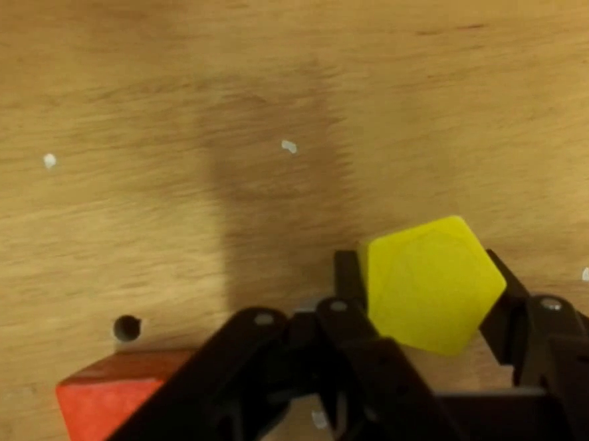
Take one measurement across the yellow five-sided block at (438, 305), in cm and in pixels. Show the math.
Real span ≈ 3.9 cm
Endpoints: (415, 226), (453, 355)
Apparent span = √((453 − 415)² + (355 − 226)²) = 134 px
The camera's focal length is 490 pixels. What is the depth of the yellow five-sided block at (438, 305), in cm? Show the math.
Depth = focal length × real span / apparent span = 490 × 3.9 / 134 = 14.3 cm
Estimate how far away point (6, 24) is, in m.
0.168
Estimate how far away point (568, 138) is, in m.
0.180
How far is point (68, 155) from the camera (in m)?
0.170
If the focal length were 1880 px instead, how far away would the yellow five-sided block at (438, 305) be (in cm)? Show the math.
Depth = focal length × real span / apparent span = 1880 × 3.9 / 134 = 54.7 cm
